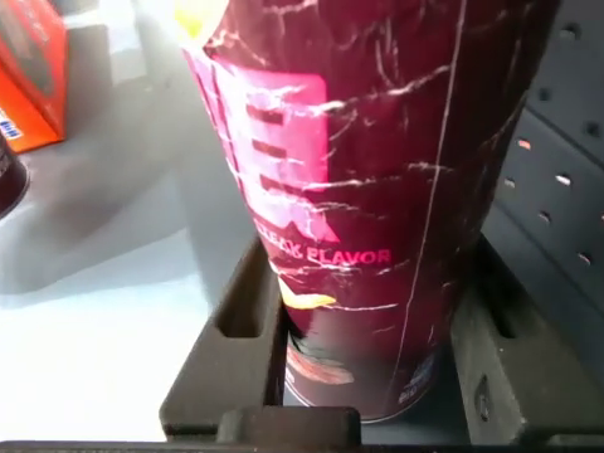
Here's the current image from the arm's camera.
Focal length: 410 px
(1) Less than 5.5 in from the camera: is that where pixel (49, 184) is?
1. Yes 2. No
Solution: 2.
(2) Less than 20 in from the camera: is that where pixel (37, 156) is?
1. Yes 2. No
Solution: 1.
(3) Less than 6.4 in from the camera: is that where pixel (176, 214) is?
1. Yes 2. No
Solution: 2.
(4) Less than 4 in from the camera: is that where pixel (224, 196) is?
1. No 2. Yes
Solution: 1.
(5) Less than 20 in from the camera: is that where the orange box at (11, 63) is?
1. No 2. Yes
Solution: 2.
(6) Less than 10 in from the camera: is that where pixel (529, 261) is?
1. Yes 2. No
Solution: 1.
